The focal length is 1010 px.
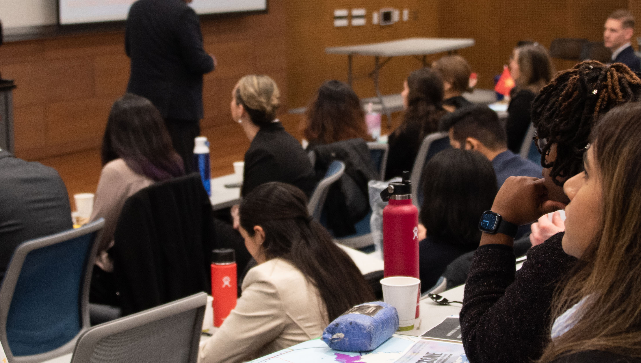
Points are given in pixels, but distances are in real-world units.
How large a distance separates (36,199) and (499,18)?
1006 centimetres

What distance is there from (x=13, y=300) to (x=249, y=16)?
7204 mm

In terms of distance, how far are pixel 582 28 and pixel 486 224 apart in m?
10.9

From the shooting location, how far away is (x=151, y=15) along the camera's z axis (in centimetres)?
630

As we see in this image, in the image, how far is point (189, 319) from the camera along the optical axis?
2.22 meters

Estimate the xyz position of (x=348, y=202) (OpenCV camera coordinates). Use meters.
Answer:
(0.12, 0.09, 4.30)

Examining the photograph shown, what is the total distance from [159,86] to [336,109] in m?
2.11

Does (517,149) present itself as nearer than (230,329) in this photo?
No

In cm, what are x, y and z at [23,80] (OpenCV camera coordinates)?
(-240, -82, 810)

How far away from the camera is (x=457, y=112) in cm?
423

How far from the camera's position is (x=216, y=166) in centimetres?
810

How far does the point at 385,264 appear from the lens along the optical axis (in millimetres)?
2260

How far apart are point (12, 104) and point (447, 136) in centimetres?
349

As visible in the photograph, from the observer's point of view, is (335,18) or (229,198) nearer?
(229,198)

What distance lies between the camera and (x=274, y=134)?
4.25 metres

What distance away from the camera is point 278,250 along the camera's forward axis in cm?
252

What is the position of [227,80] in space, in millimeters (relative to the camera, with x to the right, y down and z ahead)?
(-925, -998, 9949)

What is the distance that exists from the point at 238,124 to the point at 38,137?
8.24 feet

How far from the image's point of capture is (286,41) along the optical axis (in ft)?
35.7

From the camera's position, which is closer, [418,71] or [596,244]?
[596,244]

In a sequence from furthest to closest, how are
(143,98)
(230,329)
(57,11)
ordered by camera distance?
(57,11) → (143,98) → (230,329)

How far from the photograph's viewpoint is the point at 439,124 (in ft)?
15.4

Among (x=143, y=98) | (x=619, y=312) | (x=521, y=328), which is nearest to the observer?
(x=619, y=312)
